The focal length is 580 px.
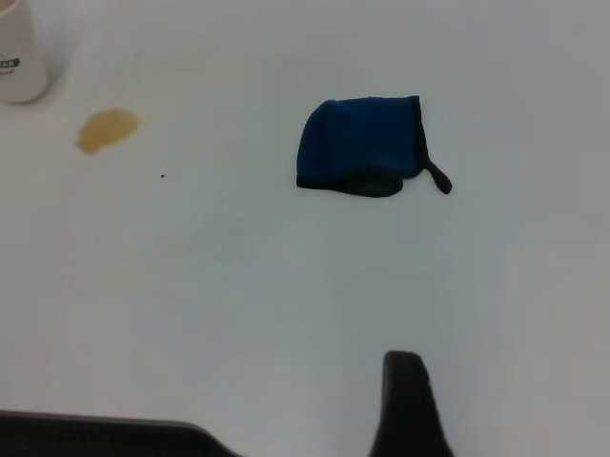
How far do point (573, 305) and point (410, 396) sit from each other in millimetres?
473

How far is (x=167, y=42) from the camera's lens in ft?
2.33

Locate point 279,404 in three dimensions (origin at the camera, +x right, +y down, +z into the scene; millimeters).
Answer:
(-16, 140, 476)

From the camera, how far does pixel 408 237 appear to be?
560mm

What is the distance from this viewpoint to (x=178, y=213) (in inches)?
22.70

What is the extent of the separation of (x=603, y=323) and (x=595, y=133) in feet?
0.74

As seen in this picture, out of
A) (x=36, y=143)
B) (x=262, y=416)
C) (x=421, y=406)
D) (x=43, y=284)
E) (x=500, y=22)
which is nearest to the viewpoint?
(x=421, y=406)

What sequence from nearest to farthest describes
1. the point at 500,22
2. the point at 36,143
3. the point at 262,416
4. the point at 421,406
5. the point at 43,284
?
the point at 421,406
the point at 262,416
the point at 43,284
the point at 36,143
the point at 500,22

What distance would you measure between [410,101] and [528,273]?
23.0cm

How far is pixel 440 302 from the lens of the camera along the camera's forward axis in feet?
1.72

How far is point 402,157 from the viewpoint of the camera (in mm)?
601

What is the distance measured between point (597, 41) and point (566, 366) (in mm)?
428

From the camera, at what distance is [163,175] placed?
601 millimetres

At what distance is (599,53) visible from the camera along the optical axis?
0.69 meters

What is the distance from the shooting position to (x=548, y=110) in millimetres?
646

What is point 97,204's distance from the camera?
58.3 centimetres

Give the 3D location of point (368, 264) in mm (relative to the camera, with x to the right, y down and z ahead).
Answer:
(64, 29, 544)

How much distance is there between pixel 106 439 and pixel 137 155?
0.948ft

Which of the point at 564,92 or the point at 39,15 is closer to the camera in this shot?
the point at 564,92

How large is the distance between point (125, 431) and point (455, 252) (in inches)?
12.99

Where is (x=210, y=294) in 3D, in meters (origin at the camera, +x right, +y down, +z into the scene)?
(-0.082, 0.056, 0.529)

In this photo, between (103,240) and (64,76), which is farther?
(64,76)

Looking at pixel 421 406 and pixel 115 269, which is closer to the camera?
pixel 421 406
